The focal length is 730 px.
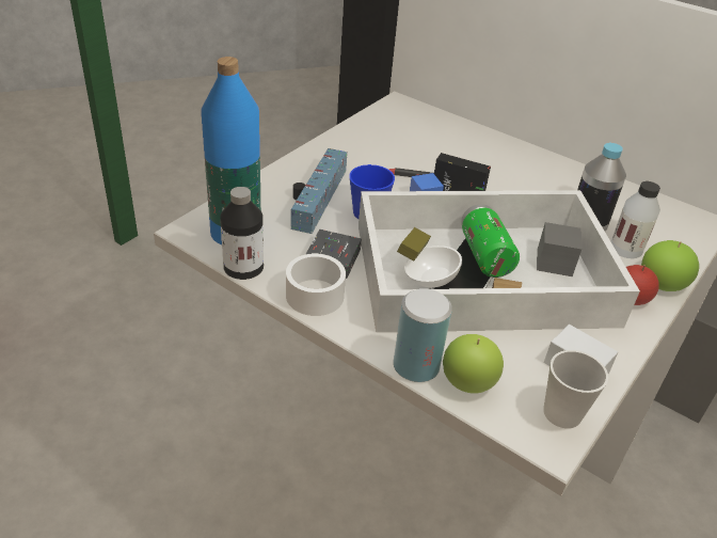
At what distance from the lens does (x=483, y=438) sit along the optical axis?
0.967m

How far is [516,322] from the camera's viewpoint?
3.625 ft

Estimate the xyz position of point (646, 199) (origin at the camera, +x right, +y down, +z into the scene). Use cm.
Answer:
(46.3, -11.3, 120.7)

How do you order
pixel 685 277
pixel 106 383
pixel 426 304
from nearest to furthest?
pixel 426 304, pixel 685 277, pixel 106 383

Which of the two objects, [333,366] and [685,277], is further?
[333,366]

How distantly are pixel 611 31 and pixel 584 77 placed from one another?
100mm

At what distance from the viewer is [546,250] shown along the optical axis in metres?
1.193

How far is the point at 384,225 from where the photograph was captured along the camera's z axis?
127.5 centimetres

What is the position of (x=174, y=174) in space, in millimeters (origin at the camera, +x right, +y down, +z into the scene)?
(-725, -372, 2843)

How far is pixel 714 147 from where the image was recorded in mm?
1331

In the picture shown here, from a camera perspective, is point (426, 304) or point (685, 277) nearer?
point (426, 304)

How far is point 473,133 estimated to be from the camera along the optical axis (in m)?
1.564

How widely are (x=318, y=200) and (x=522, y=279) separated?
1.200 feet

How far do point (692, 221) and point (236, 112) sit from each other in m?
0.854

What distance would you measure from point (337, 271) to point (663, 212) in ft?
2.137

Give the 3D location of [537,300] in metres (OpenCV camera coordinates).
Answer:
(0.259, 0.046, 1.078)

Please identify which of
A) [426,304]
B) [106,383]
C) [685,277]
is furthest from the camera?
[106,383]

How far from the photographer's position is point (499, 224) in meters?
1.183

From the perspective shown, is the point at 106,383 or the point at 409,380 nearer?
the point at 409,380

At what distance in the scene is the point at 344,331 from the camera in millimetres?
1086

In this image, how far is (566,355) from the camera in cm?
97.0

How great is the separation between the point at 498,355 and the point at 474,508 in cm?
95.8

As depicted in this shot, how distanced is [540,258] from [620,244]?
159 millimetres
